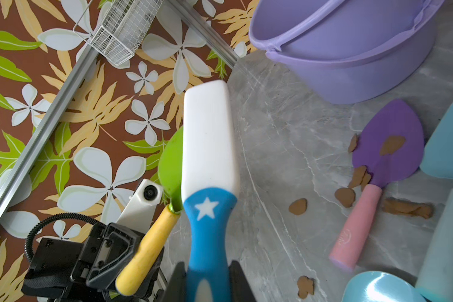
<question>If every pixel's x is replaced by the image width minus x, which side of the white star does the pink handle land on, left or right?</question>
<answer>left</answer>
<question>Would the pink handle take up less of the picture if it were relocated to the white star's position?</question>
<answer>no</answer>
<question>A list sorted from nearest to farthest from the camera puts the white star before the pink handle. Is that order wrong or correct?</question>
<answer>correct</answer>
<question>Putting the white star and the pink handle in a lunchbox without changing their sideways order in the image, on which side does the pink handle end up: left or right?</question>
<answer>right</answer>
